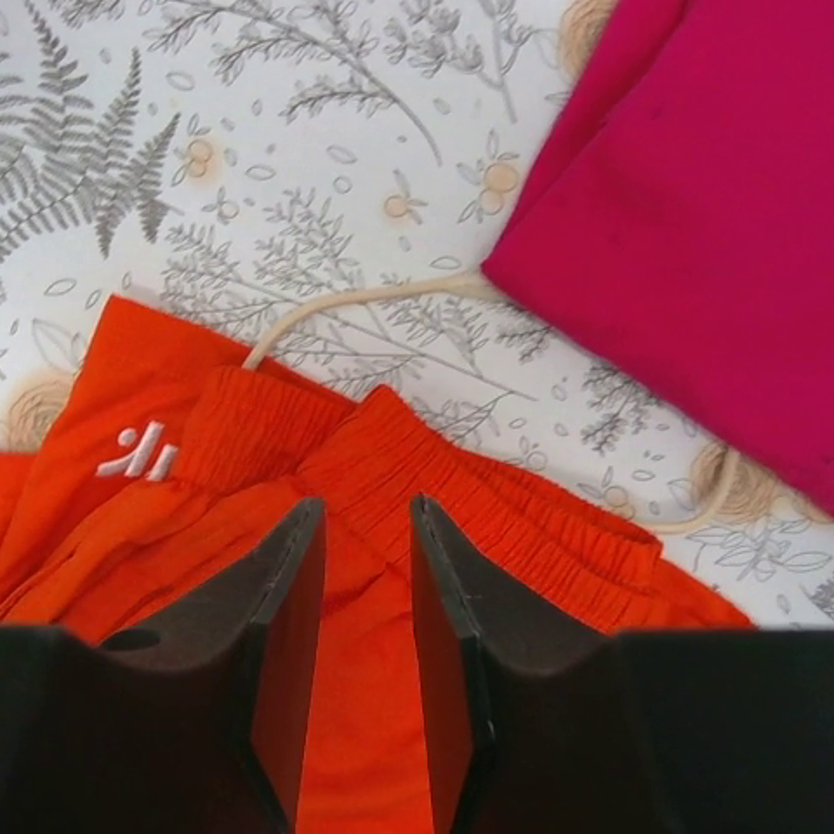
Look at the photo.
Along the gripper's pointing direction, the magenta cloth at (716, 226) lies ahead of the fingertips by 0.132 meters.
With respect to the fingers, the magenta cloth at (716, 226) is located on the right.
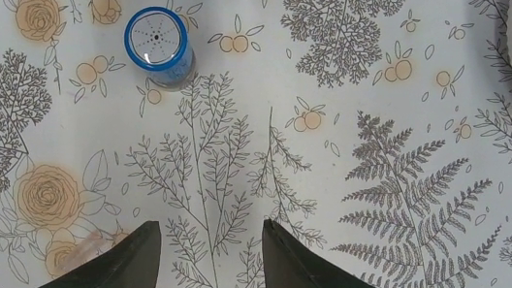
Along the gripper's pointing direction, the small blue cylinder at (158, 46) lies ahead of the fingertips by 0.068 meters.
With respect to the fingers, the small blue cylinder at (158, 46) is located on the left.
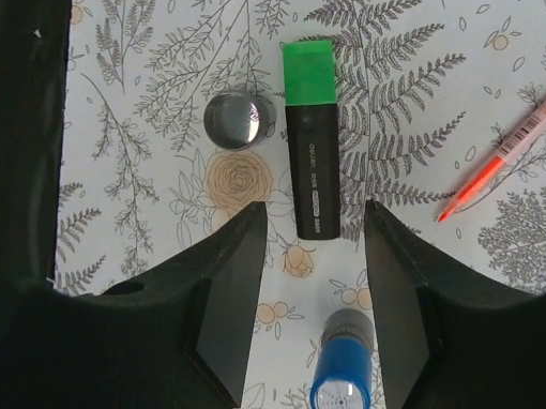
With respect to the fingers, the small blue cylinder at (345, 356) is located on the right.
